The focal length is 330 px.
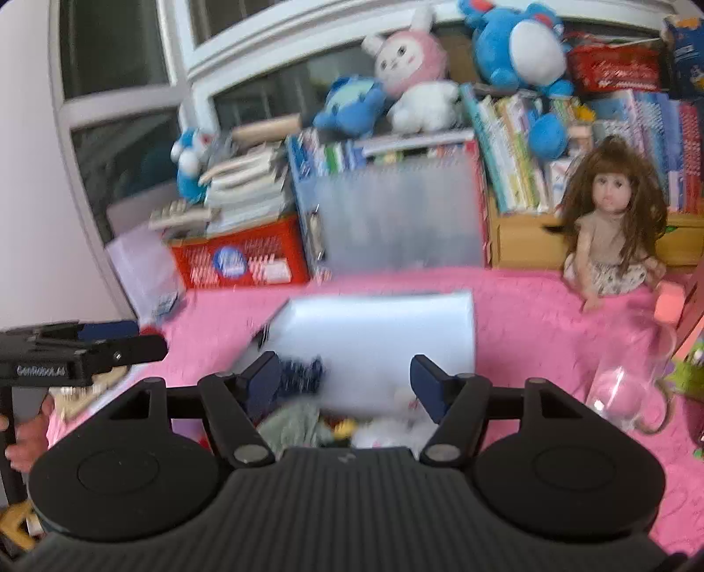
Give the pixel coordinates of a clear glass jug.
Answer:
(629, 379)

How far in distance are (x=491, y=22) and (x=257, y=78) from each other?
62.2 centimetres

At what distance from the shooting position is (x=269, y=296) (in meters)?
0.664

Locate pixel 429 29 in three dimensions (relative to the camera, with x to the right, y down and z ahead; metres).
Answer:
(0.167, -0.523, 0.518)

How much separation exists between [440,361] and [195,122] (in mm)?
933

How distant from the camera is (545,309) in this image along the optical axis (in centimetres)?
41.4

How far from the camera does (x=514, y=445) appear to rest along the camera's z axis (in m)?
0.055

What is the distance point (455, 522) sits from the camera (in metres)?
0.038

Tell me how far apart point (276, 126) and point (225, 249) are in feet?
0.985

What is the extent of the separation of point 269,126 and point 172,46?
0.546 metres

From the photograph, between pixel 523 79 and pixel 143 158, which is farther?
pixel 143 158

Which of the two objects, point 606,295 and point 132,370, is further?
point 132,370

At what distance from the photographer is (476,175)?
0.497m

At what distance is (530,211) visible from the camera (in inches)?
20.88

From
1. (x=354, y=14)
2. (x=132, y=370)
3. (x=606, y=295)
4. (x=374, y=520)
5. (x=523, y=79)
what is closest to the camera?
(x=374, y=520)

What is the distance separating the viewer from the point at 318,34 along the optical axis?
0.626 m

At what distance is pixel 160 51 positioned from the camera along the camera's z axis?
0.688 metres

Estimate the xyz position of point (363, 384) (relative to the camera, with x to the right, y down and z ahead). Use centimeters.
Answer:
(1.7, 12.2, 37.5)
